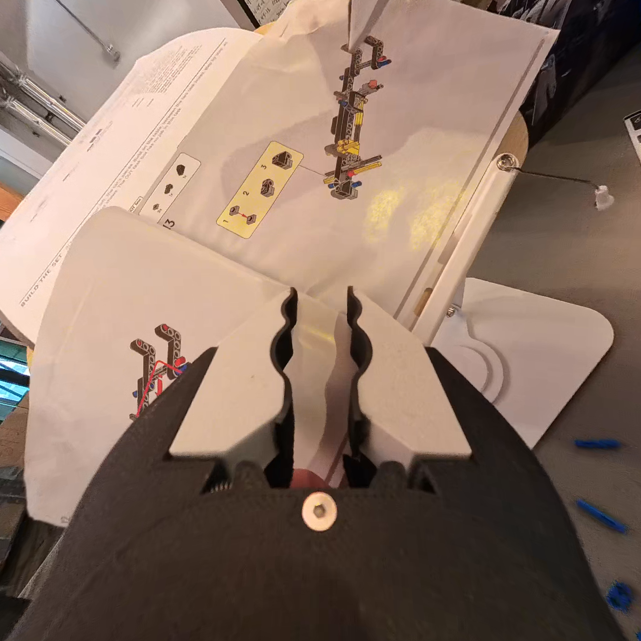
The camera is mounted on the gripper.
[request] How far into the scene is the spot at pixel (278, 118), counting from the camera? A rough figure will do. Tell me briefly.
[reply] The depth is 19 cm.
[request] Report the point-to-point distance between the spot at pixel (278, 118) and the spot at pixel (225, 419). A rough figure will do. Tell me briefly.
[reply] Around 21 cm.
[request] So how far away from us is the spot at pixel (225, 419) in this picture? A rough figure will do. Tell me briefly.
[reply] It's roughly 7 cm from the lens.
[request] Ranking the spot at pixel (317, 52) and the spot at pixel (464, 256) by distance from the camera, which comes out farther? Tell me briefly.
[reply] Probably the spot at pixel (317, 52).
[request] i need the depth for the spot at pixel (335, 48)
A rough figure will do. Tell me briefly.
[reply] Approximately 20 cm.
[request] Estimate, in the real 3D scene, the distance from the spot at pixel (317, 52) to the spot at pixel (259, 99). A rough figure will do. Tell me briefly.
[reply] Straight line: 6 cm.
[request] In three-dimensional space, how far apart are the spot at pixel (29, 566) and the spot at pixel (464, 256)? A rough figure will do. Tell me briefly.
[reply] That's roughly 495 cm.
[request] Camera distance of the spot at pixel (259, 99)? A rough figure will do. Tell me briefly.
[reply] That's 20 cm.
